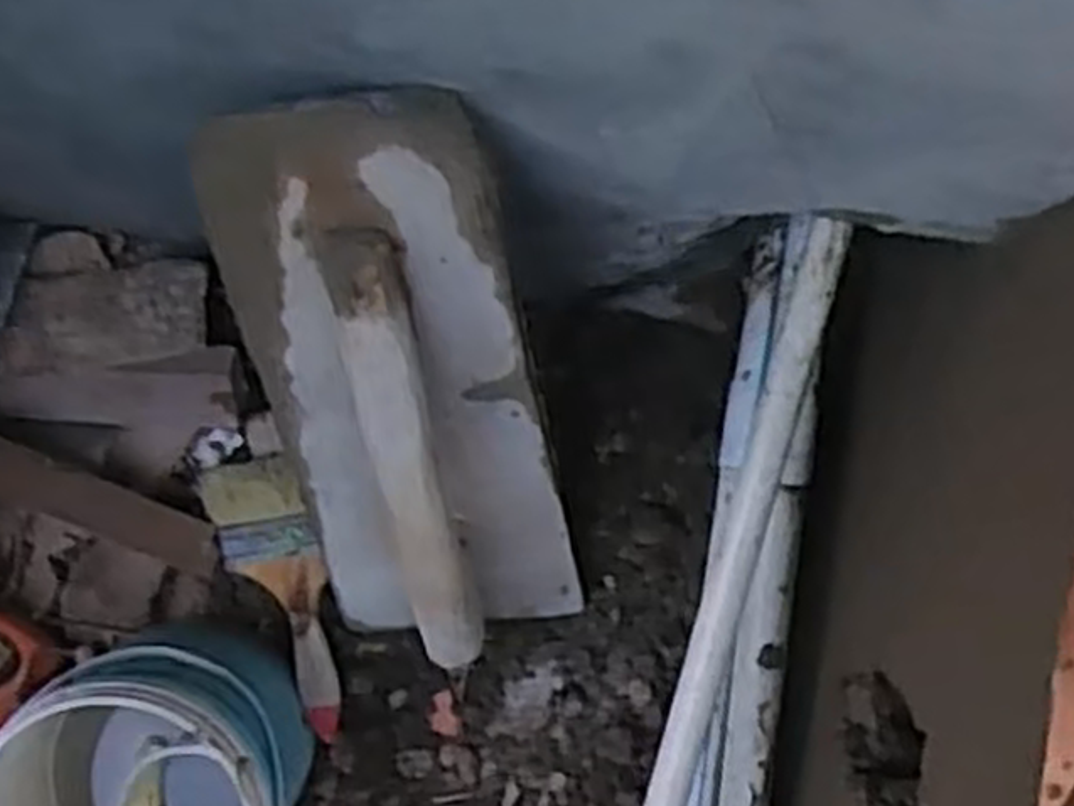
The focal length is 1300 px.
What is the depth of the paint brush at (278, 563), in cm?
90.3
